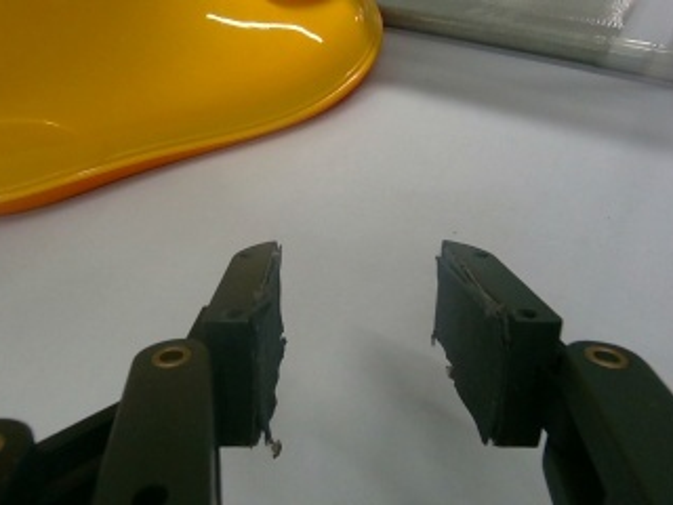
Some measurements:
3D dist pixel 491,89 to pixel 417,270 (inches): 3.8
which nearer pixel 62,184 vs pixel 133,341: pixel 133,341
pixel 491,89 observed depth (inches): 7.7
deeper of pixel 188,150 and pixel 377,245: pixel 188,150
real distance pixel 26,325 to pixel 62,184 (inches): 2.2
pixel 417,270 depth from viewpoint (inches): 5.9
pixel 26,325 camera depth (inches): 6.1
